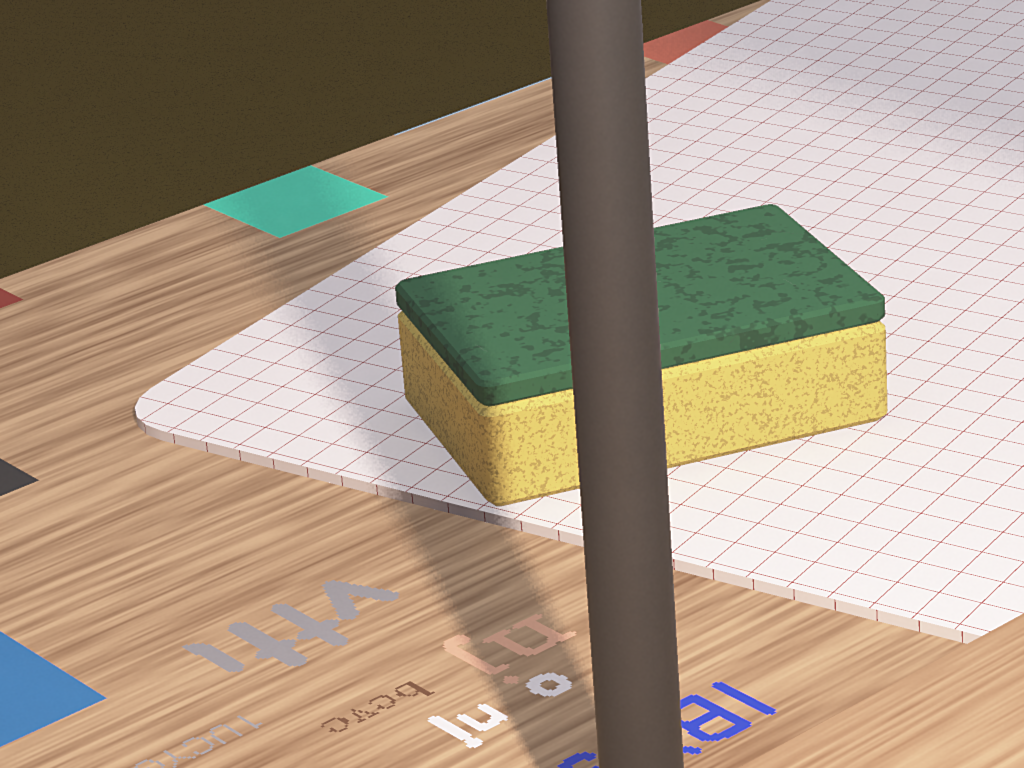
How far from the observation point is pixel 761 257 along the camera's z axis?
77.2 centimetres

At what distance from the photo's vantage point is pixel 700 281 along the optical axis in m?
0.762

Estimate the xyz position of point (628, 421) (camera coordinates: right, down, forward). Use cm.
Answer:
(1.9, 0.6, 55.9)

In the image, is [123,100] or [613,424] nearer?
[613,424]

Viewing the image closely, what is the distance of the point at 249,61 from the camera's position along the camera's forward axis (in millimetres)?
3258

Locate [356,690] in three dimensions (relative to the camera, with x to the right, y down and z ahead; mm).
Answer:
(-30, 60, 678)

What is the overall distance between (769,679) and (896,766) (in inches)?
2.52

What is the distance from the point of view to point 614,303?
0.550 m

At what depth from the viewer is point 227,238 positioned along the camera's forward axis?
0.888 metres

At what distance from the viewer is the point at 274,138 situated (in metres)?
3.073

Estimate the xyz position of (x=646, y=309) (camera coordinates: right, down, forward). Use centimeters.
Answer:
(2.2, -1.2, 55.3)

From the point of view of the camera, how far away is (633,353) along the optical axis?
55.4cm

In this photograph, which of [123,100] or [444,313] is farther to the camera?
[123,100]

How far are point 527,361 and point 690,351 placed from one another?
3.5cm

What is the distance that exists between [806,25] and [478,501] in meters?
0.299

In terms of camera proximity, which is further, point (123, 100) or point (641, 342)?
point (123, 100)

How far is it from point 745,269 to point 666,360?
42mm

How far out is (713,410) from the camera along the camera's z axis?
2.442ft

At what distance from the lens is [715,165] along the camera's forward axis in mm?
903

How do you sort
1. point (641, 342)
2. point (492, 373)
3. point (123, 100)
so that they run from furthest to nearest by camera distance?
1. point (123, 100)
2. point (492, 373)
3. point (641, 342)

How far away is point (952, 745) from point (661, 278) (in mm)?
180

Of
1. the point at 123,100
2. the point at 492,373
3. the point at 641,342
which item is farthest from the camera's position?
the point at 123,100

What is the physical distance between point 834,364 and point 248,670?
0.494ft
